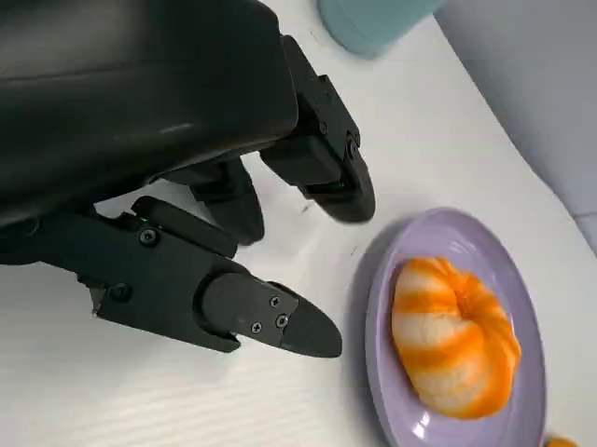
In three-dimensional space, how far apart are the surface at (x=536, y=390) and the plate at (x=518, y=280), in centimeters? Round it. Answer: 9 cm
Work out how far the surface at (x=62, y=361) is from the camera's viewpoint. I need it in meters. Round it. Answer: 0.14 m
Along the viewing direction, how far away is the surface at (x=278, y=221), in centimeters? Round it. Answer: 22 cm
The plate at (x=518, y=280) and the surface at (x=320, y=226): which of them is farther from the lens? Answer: The plate at (x=518, y=280)
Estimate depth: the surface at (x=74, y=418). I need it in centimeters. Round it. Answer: 14 cm
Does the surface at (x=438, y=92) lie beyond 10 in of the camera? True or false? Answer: True
